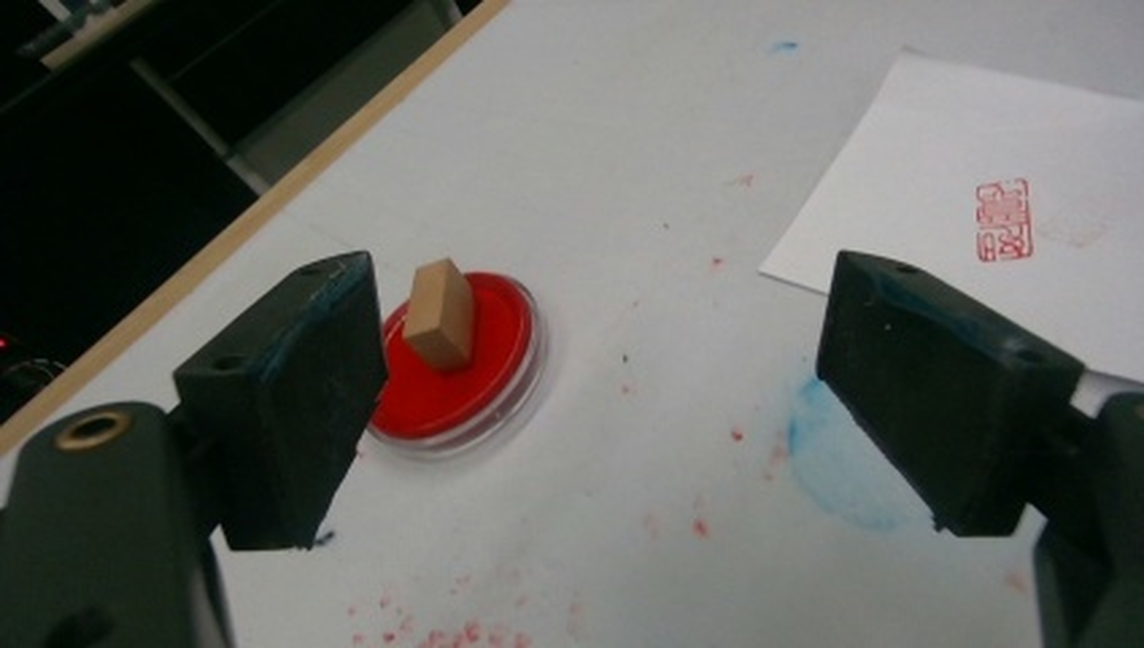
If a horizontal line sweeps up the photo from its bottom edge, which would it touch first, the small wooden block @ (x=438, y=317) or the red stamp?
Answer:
the small wooden block
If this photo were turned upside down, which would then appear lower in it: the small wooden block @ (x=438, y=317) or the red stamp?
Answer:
the red stamp
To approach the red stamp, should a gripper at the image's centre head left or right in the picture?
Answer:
right
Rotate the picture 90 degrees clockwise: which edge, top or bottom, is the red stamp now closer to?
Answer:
bottom
